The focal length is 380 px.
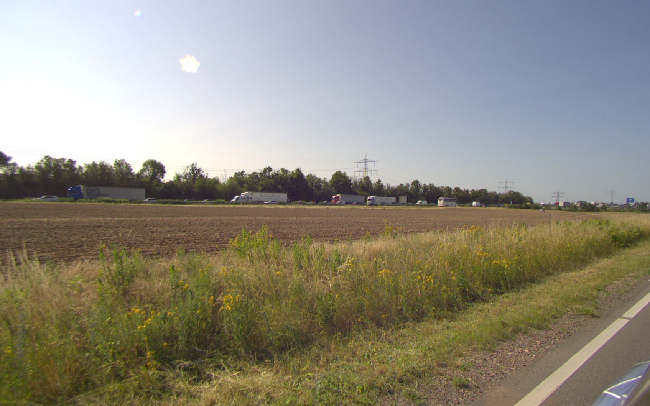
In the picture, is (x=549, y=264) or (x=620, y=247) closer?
(x=549, y=264)

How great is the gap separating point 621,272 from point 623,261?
102 inches

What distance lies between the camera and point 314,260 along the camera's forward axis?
6.86 m

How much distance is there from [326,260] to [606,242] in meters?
12.7

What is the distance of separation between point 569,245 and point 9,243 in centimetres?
1529

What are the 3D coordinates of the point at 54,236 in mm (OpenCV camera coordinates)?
(-8113, 957, 11104)

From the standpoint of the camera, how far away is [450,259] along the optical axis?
320 inches

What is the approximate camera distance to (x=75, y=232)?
1209 cm

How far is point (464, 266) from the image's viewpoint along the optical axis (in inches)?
320

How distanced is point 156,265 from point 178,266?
1.10 metres

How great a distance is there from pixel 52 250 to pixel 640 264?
14.5 meters

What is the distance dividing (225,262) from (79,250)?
4426mm

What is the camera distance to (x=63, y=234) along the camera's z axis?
11.6m

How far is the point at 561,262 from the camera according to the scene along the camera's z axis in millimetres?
10448

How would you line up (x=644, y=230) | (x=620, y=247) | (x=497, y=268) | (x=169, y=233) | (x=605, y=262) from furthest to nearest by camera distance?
(x=644, y=230) > (x=620, y=247) > (x=169, y=233) > (x=605, y=262) > (x=497, y=268)

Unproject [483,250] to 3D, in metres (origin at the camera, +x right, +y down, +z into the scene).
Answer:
(3.76, 1.09, 9.22)

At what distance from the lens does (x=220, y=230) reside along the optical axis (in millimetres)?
14668

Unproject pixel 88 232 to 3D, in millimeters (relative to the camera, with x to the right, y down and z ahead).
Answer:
(-7856, 943, 12329)

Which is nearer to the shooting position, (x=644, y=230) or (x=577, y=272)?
(x=577, y=272)

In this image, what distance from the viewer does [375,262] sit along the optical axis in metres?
7.24

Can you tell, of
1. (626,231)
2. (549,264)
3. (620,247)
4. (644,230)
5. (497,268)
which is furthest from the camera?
(644,230)

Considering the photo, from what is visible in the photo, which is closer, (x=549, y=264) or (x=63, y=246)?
(x=63, y=246)

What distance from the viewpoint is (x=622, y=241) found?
16235 mm
